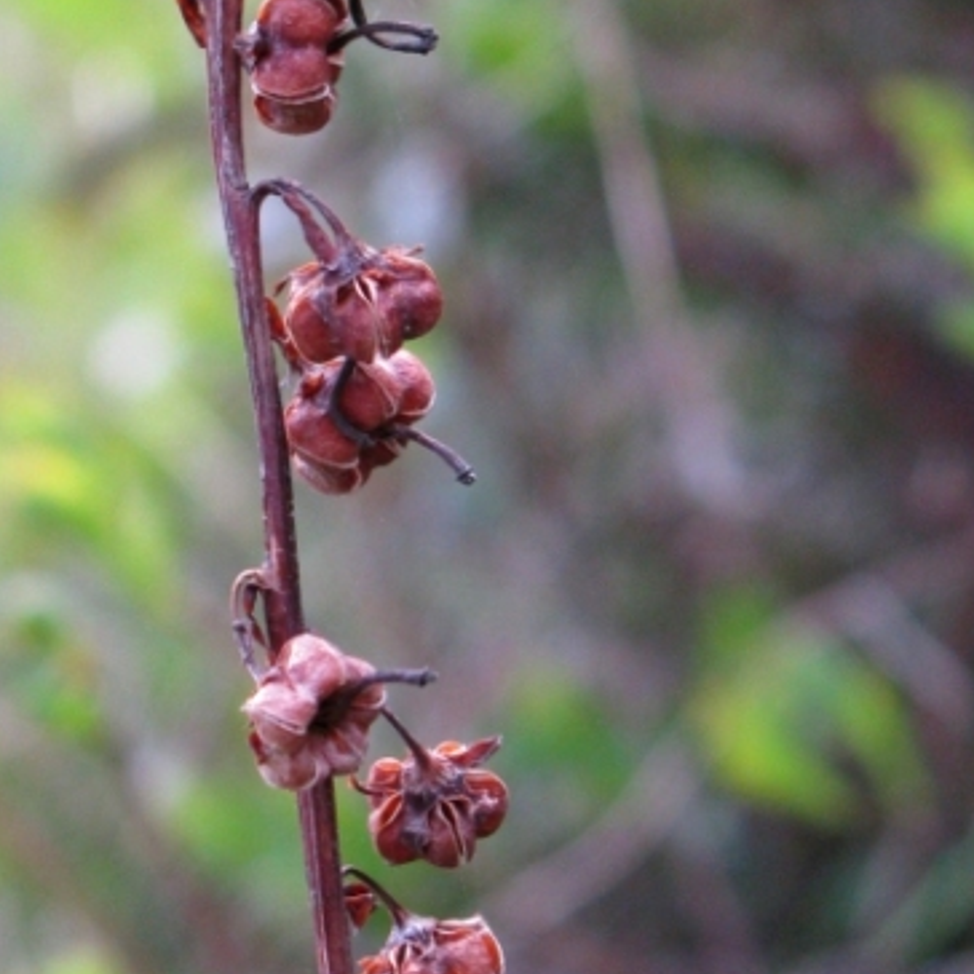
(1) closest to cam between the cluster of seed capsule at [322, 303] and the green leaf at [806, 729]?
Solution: cluster of seed capsule
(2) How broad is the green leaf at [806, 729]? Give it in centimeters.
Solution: 1.2
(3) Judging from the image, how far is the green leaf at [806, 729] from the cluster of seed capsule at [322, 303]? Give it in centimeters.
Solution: 12.6
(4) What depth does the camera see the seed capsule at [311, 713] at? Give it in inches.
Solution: 3.8
